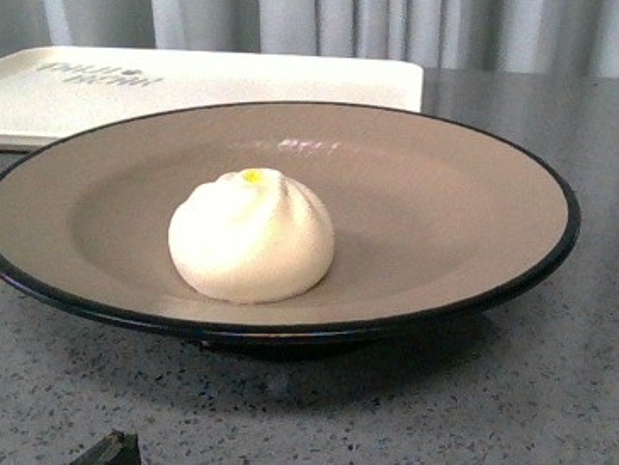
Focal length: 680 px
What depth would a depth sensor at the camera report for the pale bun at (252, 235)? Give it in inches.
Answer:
Close to 8.7 inches.
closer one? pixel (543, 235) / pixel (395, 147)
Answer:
Pixel (543, 235).
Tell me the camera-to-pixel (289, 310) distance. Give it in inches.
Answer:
Approximately 7.7 inches.
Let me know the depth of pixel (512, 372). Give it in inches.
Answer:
Around 9.2 inches.
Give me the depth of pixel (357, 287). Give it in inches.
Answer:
It's about 9.7 inches away.
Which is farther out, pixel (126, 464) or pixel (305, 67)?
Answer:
Pixel (305, 67) is further away.
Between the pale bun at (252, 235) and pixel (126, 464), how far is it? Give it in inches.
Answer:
My estimate is 5.2 inches.
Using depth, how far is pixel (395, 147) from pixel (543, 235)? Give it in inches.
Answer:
roughly 4.7 inches
